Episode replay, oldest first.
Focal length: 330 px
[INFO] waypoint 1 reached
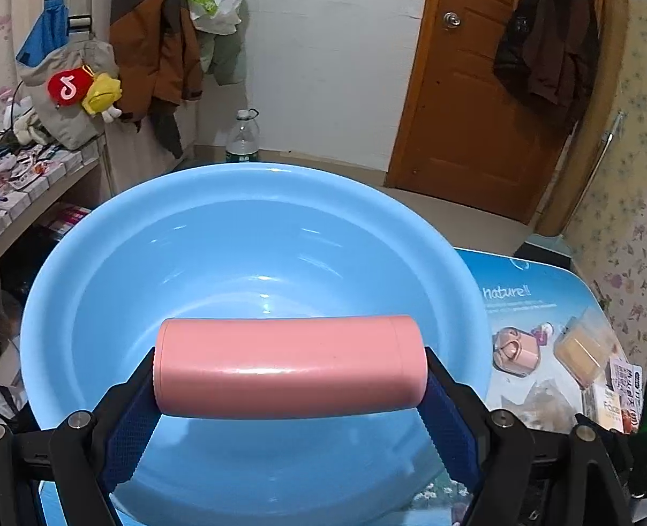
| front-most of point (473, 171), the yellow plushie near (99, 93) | The yellow plushie near (99, 93). |
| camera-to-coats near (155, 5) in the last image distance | 57.2 cm. |
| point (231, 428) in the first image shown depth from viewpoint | 18.1 cm. |
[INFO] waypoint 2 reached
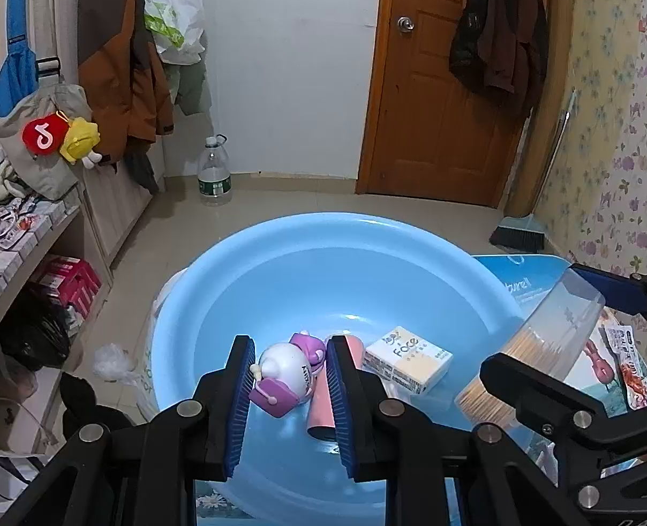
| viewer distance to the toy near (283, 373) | 10.2 cm. |
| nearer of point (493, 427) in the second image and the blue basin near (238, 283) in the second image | Point (493, 427) in the second image. |
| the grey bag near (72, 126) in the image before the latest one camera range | 63.4 cm. |
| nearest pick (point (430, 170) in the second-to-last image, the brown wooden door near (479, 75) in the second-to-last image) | The brown wooden door near (479, 75) in the second-to-last image. |
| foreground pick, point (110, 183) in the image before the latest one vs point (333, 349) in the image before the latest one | Point (333, 349) in the image before the latest one. |
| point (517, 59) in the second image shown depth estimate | 106.4 cm. |
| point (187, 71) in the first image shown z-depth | 85.4 cm. |
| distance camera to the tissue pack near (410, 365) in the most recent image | 25.1 cm. |
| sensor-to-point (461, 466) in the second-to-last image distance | 6.9 cm. |
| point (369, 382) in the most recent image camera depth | 9.4 cm. |
